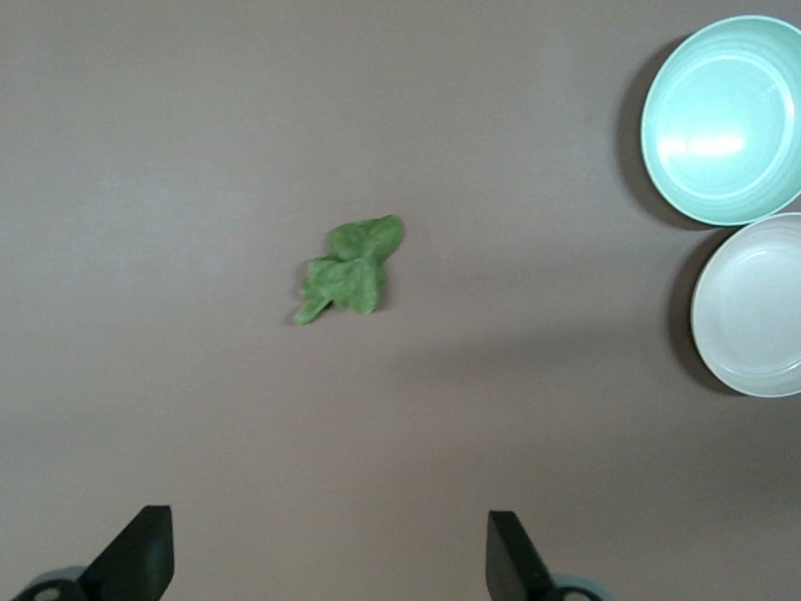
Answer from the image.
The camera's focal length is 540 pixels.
- What's the remaining forward stroke to the green lettuce? No need to be exact.
- 370 millimetres.
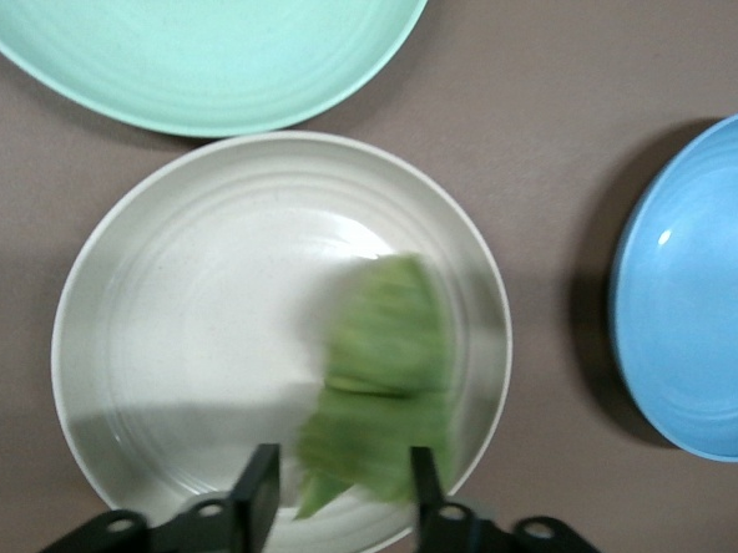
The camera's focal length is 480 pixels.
- What's the remaining forward stroke to the lettuce located at (383, 386)? No need to be exact.
- 49 millimetres.
